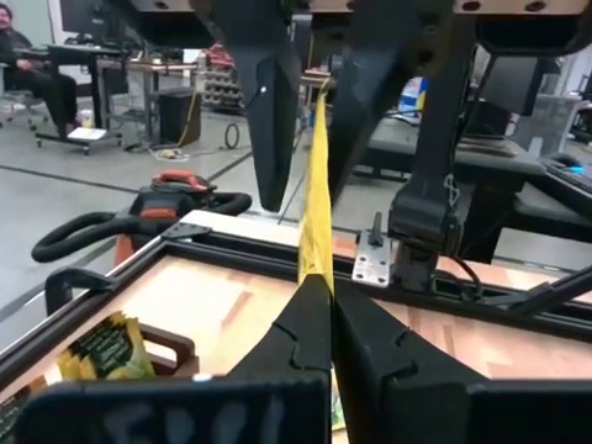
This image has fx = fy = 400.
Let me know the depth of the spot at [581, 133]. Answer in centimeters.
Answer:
395.5 cm or so.
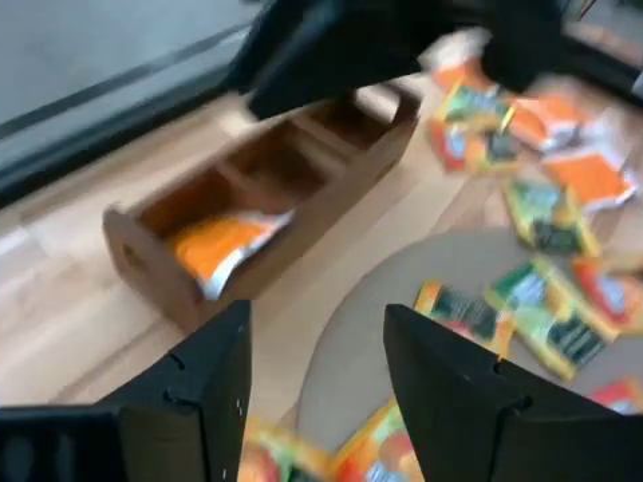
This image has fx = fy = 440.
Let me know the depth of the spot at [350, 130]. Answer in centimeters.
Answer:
38.2 cm or so.
